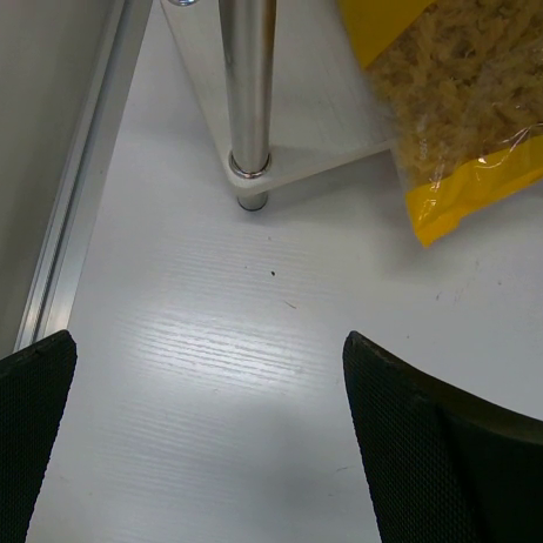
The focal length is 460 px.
### What's the sideways correction so the jaws line up with the yellow bag near 489,82 in mm?
right by 168

### Please estimate how far the yellow bag near 489,82 lies ahead of the gripper tips along its pointing axis. Report lengths in mm. Digits only.
196

